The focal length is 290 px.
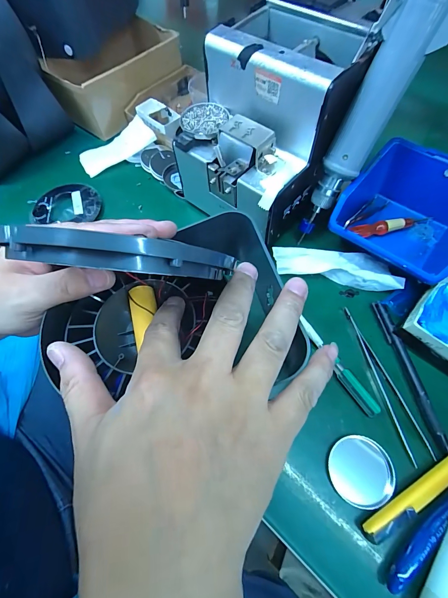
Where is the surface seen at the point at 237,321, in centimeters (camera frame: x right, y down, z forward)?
(0.8, 1.4, 17.2)

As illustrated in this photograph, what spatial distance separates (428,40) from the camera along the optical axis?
20.1cm

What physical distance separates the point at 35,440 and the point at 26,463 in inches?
1.52

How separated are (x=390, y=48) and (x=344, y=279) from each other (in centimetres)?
18.2

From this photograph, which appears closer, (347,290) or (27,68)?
(347,290)

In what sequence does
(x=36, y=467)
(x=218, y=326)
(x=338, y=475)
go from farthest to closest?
(x=36, y=467) → (x=338, y=475) → (x=218, y=326)

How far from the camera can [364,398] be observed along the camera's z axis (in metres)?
0.238

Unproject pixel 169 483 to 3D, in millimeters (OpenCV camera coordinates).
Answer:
(-24, 82, 128)

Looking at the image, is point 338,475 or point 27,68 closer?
point 338,475

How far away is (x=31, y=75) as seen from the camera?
1.179 ft

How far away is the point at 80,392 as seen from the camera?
0.554 feet

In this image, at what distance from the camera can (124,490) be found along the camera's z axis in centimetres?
12.6

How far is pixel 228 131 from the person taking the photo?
258mm

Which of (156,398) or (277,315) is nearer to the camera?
(156,398)

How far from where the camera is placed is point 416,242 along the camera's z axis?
1.010 ft

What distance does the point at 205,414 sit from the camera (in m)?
0.144

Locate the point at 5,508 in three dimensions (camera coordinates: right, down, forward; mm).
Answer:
(-200, 192, 264)

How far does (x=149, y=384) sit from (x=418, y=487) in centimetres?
20.9

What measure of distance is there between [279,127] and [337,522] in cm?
33.0

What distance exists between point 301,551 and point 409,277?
0.827 ft

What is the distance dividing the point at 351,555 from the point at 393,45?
1.209 feet

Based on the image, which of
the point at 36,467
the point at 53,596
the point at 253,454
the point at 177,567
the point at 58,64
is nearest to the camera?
the point at 177,567

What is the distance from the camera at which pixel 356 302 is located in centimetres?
28.9
